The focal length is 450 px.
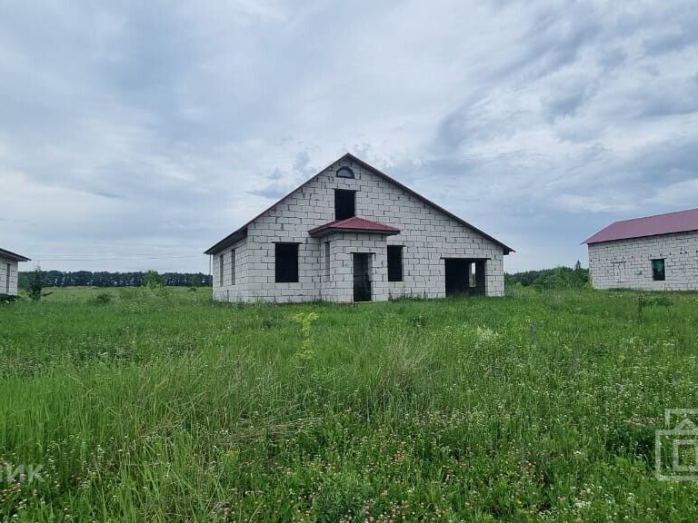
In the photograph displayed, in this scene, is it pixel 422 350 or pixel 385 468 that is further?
pixel 422 350

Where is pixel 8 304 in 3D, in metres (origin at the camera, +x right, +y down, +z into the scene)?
(-13.77, 1.76, 19.10)

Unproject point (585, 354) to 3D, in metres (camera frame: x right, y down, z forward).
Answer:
(3.31, 1.30, 6.06)

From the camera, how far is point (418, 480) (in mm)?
2942

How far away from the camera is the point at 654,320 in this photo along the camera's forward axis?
8.98 m

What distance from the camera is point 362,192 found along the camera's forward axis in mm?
18313

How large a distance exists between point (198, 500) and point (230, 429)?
0.99 meters

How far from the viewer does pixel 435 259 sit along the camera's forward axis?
1884 cm

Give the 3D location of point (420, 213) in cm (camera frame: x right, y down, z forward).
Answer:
(306, -203, 1892)

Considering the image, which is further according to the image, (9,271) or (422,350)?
(9,271)

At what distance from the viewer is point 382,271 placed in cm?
1684

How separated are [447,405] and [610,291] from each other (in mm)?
23885

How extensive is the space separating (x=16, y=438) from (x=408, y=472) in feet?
9.27

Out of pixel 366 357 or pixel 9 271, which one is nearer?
pixel 366 357

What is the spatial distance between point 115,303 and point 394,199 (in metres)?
12.4

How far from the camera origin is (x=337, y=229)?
15812mm

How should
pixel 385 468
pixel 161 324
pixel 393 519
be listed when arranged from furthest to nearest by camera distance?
pixel 161 324 > pixel 385 468 > pixel 393 519

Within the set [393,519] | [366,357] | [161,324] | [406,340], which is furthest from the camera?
[161,324]

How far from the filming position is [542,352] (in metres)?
6.19

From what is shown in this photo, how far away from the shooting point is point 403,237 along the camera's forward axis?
18473 millimetres

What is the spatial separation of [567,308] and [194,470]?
1146cm

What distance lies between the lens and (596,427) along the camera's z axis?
3.54 m

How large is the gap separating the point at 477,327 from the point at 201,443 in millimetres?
5990
